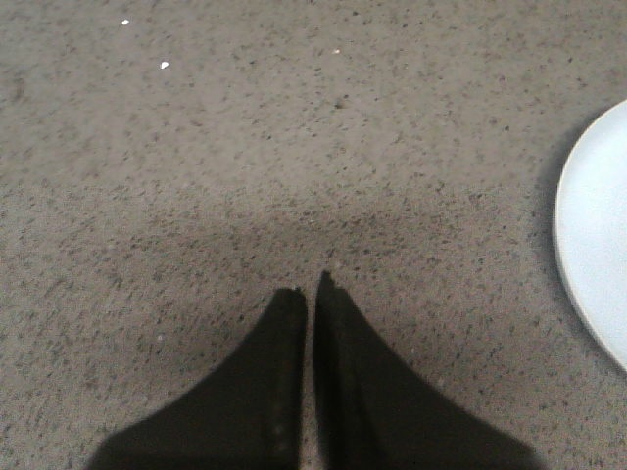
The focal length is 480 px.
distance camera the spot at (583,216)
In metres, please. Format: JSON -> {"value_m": 0.260}
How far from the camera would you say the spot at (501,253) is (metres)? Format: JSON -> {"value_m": 0.258}
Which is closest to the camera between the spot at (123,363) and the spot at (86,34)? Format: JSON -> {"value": "spot at (123,363)"}
